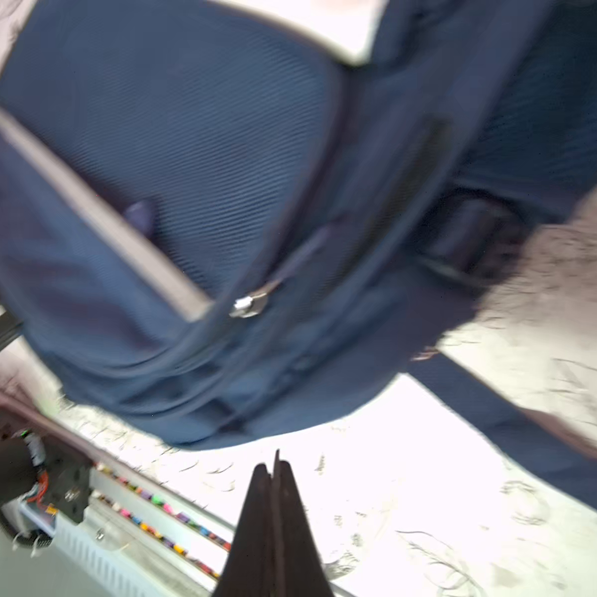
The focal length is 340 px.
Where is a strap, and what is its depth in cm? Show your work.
Pixel: (576, 454)
Edge pixels: (555, 488), (581, 441)
Apparent span = √((581 − 555)² + (488 − 441)²) = 54 px
Actual span ≈ 2.6 cm
Distance from the camera = focal length × actual span / apparent span = 340 × 2.6 / 54 = 16.4 cm
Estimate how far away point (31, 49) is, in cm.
20.9
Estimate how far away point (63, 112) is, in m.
0.191
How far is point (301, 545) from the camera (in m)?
0.066
